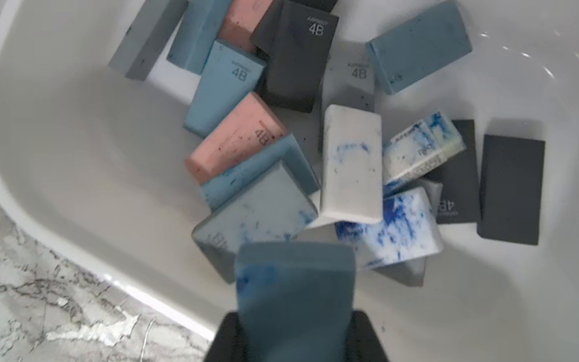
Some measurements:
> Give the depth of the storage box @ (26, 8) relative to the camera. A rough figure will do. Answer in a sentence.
The image puts the storage box @ (26, 8) at a depth of 153 millimetres.
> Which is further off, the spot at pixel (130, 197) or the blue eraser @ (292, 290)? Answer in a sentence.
Between the spot at pixel (130, 197) and the blue eraser @ (292, 290), the greater distance from the camera belongs to the spot at pixel (130, 197).
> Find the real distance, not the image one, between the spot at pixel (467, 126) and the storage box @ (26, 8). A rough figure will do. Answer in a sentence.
The vector from the spot at pixel (467, 126) to the storage box @ (26, 8) has a length of 190 millimetres.
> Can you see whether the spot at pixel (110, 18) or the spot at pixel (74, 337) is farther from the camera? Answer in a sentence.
Comparing the spot at pixel (74, 337) and the spot at pixel (110, 18), the more distant object is the spot at pixel (74, 337).
